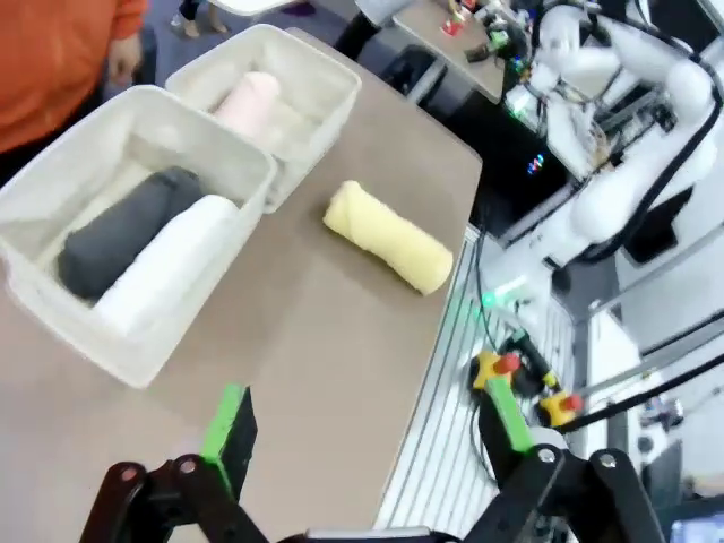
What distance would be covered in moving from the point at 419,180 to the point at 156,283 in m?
0.584

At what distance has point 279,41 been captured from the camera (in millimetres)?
636

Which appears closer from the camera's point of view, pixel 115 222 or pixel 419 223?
pixel 115 222

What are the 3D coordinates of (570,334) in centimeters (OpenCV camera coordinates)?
(62.4, 16.7, 109.9)

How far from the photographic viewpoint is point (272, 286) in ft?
1.757

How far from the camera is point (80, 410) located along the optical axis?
0.345 m

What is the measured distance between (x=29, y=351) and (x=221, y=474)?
404 millimetres

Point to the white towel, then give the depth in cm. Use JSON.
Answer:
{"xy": [171, 260], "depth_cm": 38.6}

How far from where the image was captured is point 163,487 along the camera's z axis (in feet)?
0.303

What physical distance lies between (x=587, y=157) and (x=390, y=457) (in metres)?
2.028

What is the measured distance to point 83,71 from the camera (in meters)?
0.514

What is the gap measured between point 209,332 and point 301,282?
0.151 meters

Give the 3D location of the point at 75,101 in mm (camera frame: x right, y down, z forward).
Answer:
(-507, -314, 555)

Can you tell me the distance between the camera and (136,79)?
71.9 centimetres

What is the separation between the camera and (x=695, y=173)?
587 mm

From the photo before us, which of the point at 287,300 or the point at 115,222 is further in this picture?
the point at 287,300

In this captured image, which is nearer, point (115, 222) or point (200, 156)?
point (115, 222)

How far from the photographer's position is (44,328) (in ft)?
1.179
